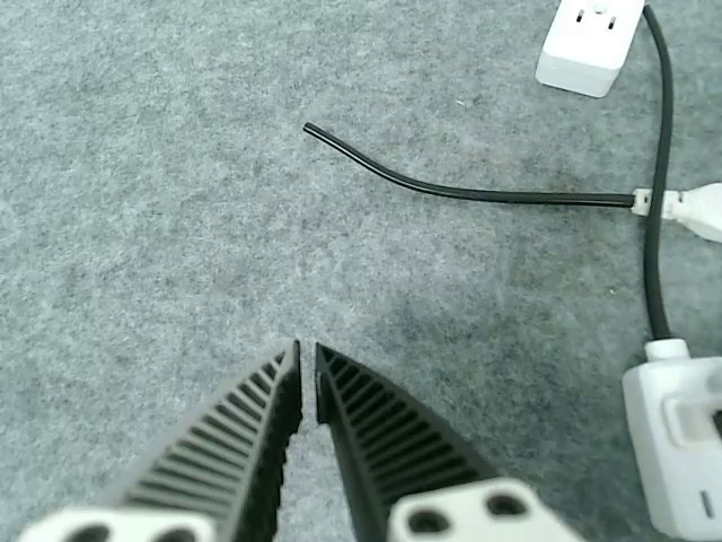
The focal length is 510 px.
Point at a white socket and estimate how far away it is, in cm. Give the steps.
Position in the image: (589, 43)
Opposite edges: (550, 27), (627, 53)
Apparent span = sqrt((627 - 550)^2 + (53 - 27)^2) = 81 px
Physical span: about 3.0 cm
Distance = focal length * physical span / apparent span = 510 * 3.0 / 81 = 18.9 cm
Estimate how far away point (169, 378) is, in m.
0.193
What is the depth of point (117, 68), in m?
0.247
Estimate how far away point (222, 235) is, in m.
0.210
